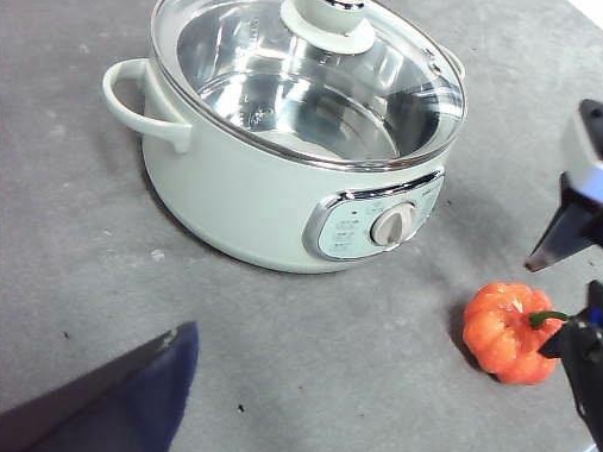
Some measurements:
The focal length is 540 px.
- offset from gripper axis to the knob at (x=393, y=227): 0.008 m to the right, 0.068 m down
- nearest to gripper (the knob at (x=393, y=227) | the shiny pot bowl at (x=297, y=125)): the knob
